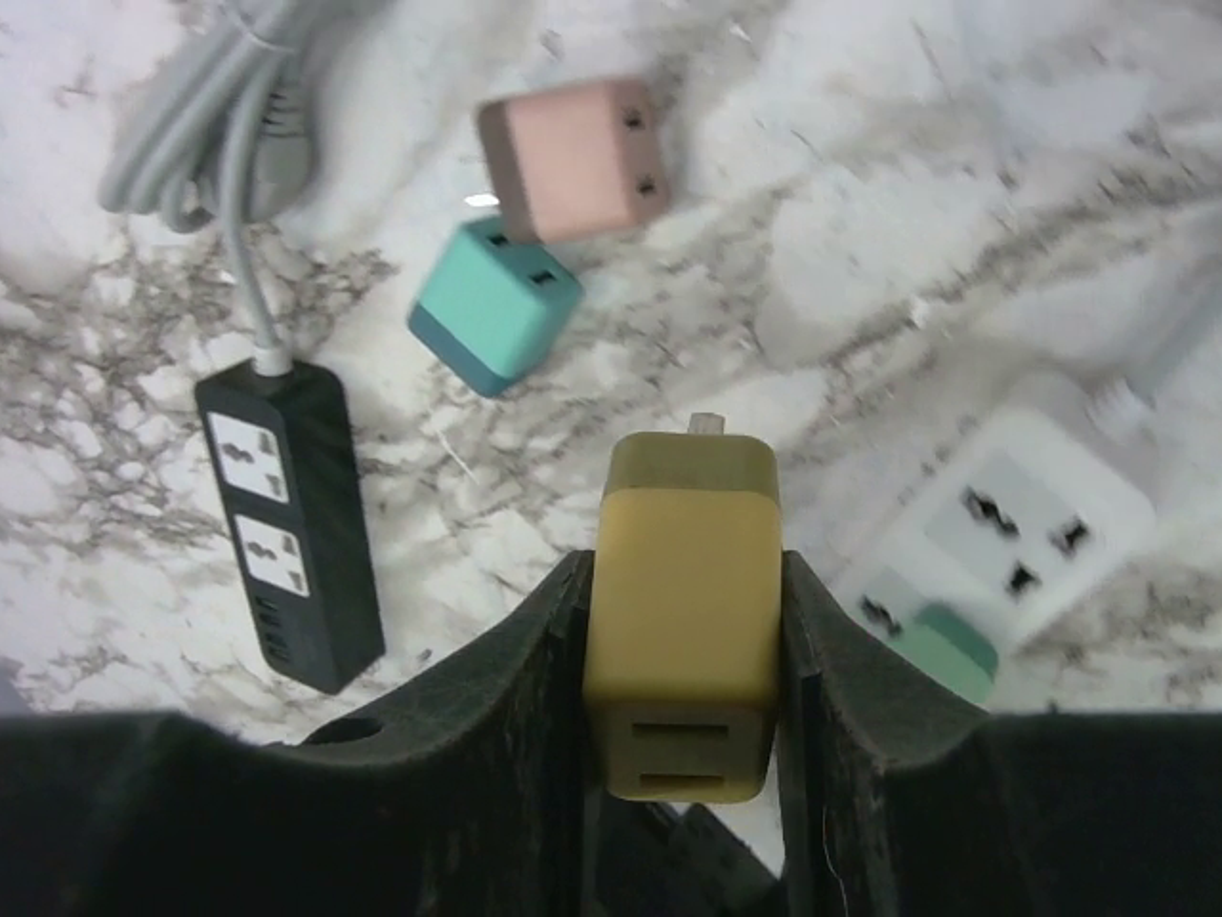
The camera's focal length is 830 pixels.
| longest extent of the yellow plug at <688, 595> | 0.057 m |
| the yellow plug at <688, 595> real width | 0.027 m |
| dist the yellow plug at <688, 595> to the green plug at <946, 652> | 0.165 m |
